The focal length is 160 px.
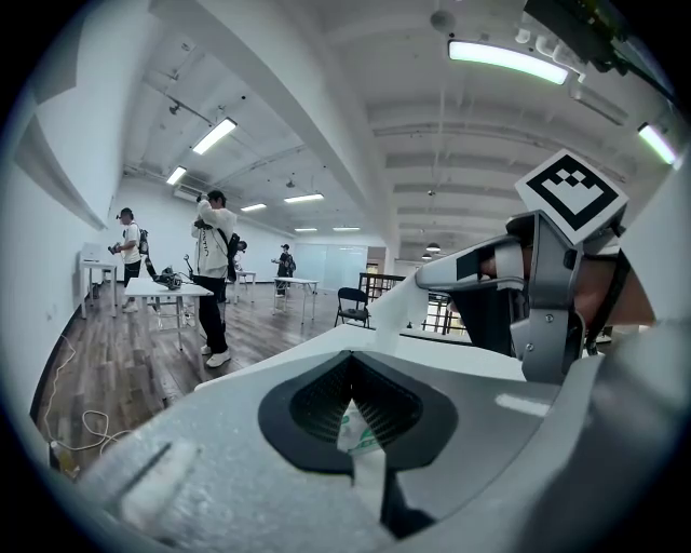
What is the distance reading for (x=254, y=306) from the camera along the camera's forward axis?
131.47 inches

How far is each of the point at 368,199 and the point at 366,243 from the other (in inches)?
118.34

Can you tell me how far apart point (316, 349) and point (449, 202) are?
557.9 centimetres

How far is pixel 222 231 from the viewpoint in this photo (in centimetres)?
120.7

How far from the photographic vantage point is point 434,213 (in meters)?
4.846

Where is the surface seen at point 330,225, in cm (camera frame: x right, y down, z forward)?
(-55.1, -168.1, 546.2)

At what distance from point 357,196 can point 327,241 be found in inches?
132.14

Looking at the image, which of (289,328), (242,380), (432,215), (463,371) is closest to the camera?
(242,380)

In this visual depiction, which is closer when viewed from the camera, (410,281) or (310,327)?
(410,281)

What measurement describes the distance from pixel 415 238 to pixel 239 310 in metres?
5.699

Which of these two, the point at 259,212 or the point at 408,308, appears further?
the point at 259,212

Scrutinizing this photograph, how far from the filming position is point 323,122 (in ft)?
3.560

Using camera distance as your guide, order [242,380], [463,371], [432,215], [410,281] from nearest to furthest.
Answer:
[410,281] < [242,380] < [463,371] < [432,215]

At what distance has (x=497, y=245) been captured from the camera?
0.098 metres

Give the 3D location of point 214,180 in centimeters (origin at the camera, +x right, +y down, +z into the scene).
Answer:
(-387.0, -272.1, 359.3)

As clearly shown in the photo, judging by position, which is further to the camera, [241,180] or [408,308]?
[241,180]

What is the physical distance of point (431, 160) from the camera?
8.979 feet

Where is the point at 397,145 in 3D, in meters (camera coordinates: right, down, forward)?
(0.974, -2.466, 2.570)

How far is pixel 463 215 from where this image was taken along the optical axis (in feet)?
14.687

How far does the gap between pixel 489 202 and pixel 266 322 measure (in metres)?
6.370

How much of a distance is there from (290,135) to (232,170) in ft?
6.986

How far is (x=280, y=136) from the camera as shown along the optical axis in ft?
7.534

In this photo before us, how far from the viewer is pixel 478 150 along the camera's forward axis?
2.102 meters
